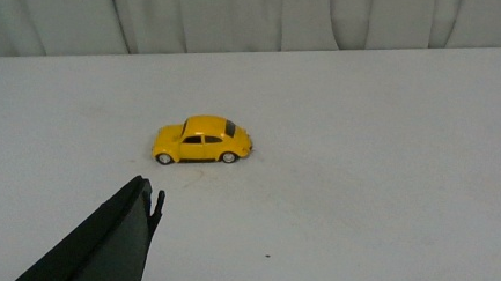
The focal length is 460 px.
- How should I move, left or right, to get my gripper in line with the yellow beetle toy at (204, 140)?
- left
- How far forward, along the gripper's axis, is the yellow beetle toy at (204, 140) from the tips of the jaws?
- about 292mm
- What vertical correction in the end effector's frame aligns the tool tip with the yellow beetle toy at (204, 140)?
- down 218mm
